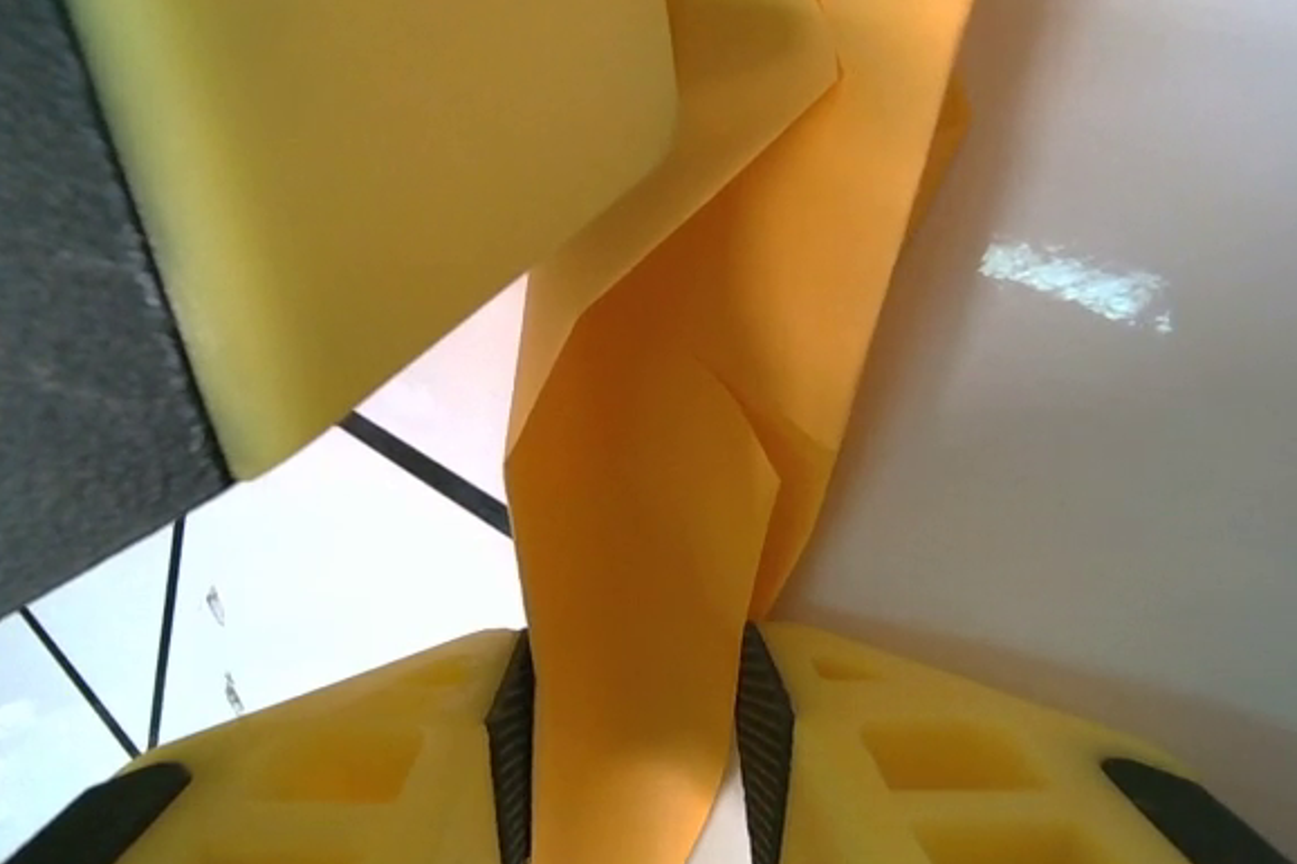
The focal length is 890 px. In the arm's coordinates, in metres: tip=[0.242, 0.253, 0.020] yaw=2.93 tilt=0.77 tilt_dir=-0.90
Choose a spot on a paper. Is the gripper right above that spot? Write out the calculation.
Paper: pixel (667, 474)
Going straight down, the gripper lands at: (659, 663)
Offset right in the image ≈ 0.004 m
Offset up in the image ≈ 0.021 m
Image right, in the arm's axes = (cos(yaw), sin(yaw)) = (cos(2.93), sin(2.93)) = (-0.978, 0.210)
Image up, in the arm's axes = (-sin(yaw), cos(yaw)) = (-0.210, -0.978)
Move = offset right × image right + offset up × image up = 0.004 × (-0.978, 0.210) + 0.021 × (-0.210, -0.978) = (-0.008, -0.020) m
New position = tip + move = (0.242, 0.253) + (-0.008, -0.020) = (0.234, 0.233) m
Length of the move = √((-0.008)² + (-0.020)²) = 0.022 m
Lined up (within 0.02 m)? 0.022 ≥ 0.02, so no
